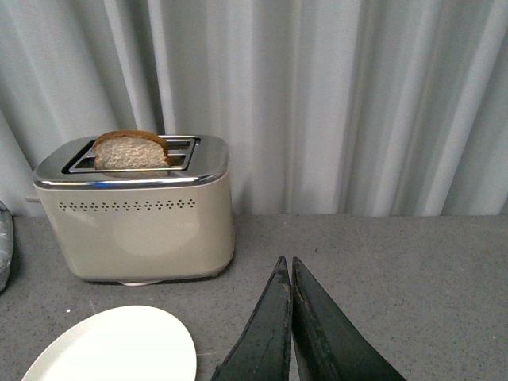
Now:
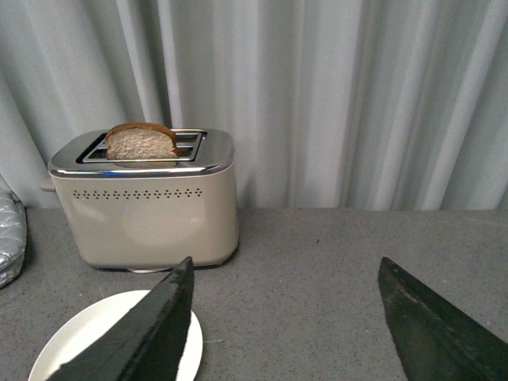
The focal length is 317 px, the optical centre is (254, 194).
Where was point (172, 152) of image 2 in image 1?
[163, 160]
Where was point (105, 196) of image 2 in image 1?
[93, 208]
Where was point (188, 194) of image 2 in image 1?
[180, 205]
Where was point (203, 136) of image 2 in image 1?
[197, 143]
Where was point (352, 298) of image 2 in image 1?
[352, 312]
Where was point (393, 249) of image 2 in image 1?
[394, 258]
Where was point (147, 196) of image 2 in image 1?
[137, 207]
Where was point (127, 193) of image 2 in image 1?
[116, 204]
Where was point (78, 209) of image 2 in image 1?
[65, 221]
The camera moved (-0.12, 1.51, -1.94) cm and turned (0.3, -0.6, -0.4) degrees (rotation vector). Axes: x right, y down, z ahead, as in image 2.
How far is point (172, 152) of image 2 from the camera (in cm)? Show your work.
Same point in image 1: (163, 160)
Lens distortion: small
Corrected for the turn = (163, 160) rotated by (-0.3, 0.6, 0.4) degrees = (167, 161)
Shift in y = 161 - 152 = 9 px, too small to triangulate
Estimated depth ≈ 42.2 cm
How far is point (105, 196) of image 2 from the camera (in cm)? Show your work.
Same point in image 1: (93, 208)
Lens distortion: small
Corrected for the turn = (93, 208) rotated by (-0.3, 0.6, 0.4) degrees = (97, 208)
Shift in y = 208 - 196 = 12 px
Pixels from centre = 208 - 194 = 14 px
Depth = (focal length * move down - pixels from centre * move ahead) / shift = (317 * 1.51 - 14 * (-1.94)) / 12 = (478.67 - (-27.16)) / 12 = 505.83 / 12 = 42.2 cm
